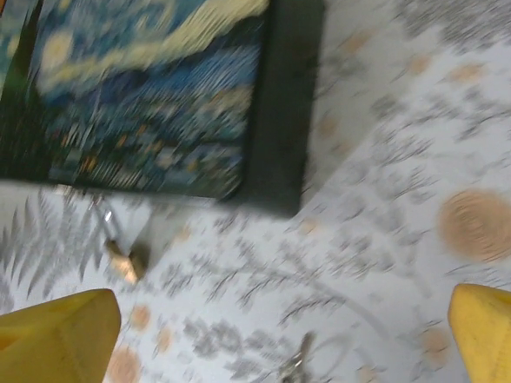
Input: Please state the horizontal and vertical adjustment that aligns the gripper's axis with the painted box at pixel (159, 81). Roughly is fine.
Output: left 6 cm / up 4 cm
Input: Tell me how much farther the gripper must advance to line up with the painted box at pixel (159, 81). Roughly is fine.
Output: approximately 11 cm
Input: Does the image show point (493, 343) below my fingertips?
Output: yes
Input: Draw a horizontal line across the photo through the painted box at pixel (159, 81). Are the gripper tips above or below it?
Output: below
